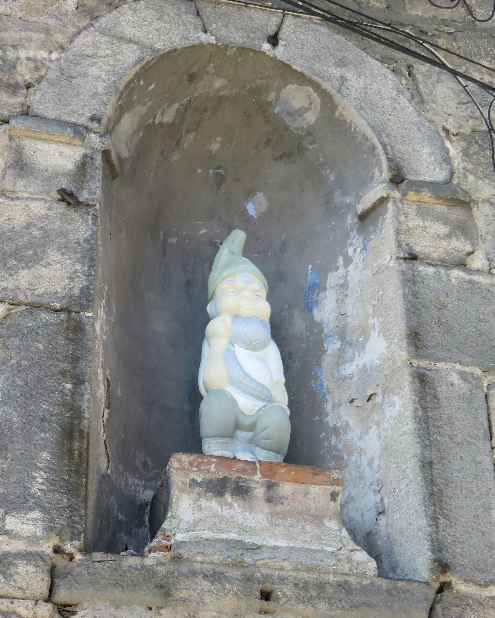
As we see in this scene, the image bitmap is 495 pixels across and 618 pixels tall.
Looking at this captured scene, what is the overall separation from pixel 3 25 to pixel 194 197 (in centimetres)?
127

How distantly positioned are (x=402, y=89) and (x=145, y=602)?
268 cm

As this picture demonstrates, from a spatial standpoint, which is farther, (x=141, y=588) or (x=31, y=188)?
(x=31, y=188)

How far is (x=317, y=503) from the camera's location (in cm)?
302

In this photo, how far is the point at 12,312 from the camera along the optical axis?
10.1 ft

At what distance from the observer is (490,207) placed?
12.4 ft

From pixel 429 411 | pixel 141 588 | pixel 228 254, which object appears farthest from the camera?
pixel 228 254

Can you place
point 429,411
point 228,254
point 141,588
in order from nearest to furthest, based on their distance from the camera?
point 141,588
point 429,411
point 228,254

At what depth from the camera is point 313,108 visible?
13.6 feet

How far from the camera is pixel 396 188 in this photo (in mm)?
3742

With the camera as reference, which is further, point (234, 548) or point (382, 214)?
point (382, 214)

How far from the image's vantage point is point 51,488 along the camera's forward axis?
2.76 metres

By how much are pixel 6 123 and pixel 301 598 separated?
2.25m

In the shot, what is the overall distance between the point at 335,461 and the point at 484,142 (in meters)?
1.70

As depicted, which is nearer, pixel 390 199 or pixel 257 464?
pixel 257 464

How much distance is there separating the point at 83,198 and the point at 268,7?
1489 mm

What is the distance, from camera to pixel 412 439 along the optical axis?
314cm

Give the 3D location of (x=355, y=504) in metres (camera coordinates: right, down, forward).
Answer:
(0.44, 0.80, 3.40)

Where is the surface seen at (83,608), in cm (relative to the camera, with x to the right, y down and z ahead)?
(-51, 93, 259)

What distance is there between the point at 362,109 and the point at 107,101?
1.21m

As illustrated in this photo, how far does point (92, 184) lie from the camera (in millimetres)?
3418

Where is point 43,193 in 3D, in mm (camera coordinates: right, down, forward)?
(-821, -466, 3346)

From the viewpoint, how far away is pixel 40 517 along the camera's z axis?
2.70 metres
